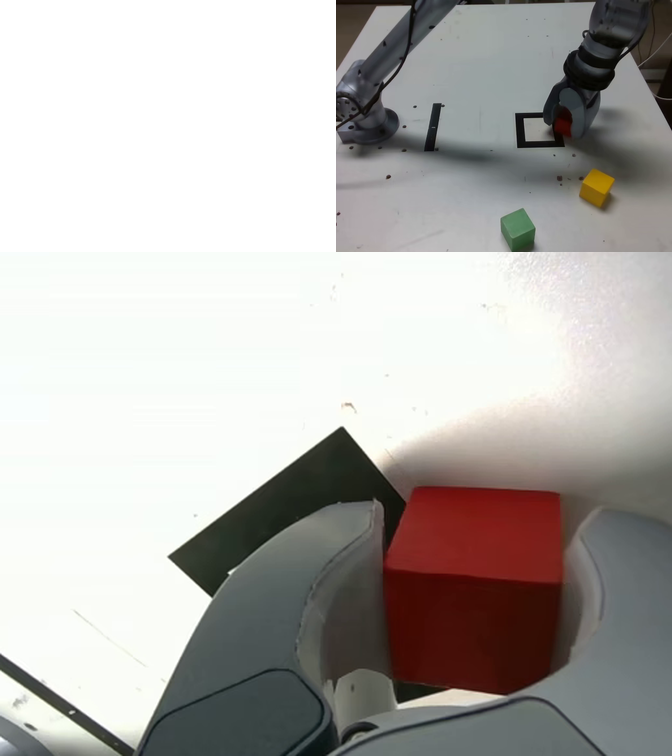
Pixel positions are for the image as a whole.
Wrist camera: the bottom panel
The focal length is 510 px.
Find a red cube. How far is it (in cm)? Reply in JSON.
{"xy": [478, 585], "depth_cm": 11.1}
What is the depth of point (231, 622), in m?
0.087
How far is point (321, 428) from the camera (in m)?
0.145
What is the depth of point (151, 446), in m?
0.166
